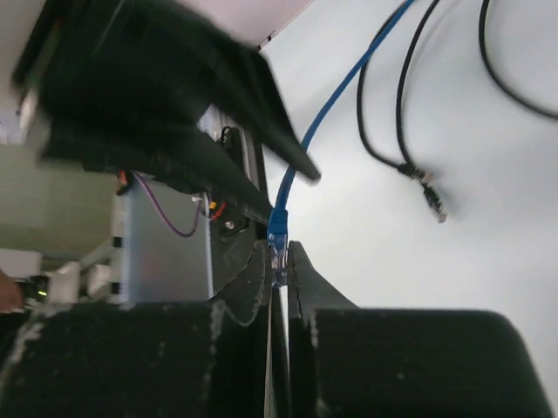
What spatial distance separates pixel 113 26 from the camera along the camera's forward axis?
129 mm

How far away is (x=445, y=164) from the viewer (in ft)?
1.15

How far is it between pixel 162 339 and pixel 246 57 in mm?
183

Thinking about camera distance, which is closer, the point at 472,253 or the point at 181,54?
the point at 181,54

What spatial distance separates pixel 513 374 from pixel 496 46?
40.1 centimetres

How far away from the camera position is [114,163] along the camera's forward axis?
0.17m

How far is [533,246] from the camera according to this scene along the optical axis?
0.932ft

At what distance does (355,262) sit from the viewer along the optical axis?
40.4 cm

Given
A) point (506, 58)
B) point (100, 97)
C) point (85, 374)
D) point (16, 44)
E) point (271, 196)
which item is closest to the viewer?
point (85, 374)

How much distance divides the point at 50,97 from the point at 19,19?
0.03 meters

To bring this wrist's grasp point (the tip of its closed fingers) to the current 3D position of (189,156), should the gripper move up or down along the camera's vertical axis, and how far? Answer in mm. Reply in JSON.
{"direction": "up", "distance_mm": 49}

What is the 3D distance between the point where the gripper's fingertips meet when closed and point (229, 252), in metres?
0.44

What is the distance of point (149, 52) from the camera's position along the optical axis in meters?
0.14

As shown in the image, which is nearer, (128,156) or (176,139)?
(128,156)

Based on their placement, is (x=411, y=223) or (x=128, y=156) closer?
(x=128, y=156)

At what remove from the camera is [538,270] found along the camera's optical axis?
0.28 m

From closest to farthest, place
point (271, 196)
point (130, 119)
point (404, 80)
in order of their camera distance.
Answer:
1. point (130, 119)
2. point (404, 80)
3. point (271, 196)

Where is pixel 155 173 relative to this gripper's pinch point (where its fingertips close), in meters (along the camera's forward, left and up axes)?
(0.027, 0.065, 0.036)

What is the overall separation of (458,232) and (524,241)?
5.5 centimetres

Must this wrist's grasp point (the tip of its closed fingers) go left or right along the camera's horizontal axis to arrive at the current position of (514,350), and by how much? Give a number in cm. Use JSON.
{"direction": "right", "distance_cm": 2.4}

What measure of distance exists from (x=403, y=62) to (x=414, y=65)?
17mm

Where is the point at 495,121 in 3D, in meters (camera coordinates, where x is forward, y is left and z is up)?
(0.322, -0.203, 0.086)

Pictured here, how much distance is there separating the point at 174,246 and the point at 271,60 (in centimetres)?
41.9

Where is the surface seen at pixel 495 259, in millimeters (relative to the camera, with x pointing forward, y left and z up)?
(301, -190, -43)

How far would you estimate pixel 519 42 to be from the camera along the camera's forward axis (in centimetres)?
32.1

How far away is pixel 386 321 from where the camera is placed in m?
0.03

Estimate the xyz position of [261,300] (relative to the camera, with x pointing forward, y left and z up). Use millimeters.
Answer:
(84, 5, -22)
